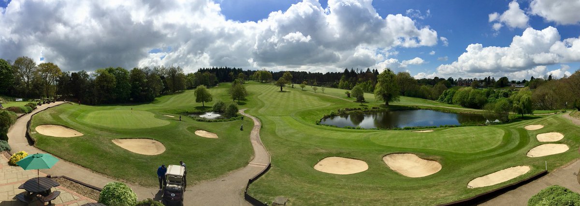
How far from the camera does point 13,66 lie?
6388 cm

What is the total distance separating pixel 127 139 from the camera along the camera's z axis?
27.1m

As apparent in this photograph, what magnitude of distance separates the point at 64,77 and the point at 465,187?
90.3 metres

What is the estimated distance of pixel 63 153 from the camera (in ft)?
67.9

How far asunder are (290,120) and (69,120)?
3632cm

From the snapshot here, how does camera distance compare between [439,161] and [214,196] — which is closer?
[214,196]

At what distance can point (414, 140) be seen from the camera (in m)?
33.4

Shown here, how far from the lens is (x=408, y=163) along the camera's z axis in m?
26.3

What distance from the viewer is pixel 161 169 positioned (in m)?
17.3

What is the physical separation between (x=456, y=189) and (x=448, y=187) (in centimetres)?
91

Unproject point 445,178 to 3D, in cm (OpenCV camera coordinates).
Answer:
(1161, 567, 1961)

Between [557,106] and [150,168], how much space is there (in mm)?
102866

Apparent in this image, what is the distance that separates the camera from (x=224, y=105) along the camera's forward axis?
68000 millimetres

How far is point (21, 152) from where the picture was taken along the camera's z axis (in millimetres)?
18391

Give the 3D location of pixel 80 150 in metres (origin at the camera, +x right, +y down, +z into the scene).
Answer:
(-17.14, 3.88, 21.52)

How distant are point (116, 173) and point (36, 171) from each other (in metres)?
4.63

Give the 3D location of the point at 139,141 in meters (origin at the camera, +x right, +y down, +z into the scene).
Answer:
(-15.67, 4.02, 27.31)

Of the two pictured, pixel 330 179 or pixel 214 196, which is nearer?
pixel 214 196

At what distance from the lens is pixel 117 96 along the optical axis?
76.8 metres

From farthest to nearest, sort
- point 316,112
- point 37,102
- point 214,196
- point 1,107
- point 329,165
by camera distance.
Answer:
point 316,112 → point 37,102 → point 1,107 → point 329,165 → point 214,196

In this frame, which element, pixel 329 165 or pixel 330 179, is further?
pixel 329 165

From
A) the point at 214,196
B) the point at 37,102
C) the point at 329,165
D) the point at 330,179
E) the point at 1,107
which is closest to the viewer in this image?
the point at 214,196

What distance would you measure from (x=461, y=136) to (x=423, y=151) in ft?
32.2
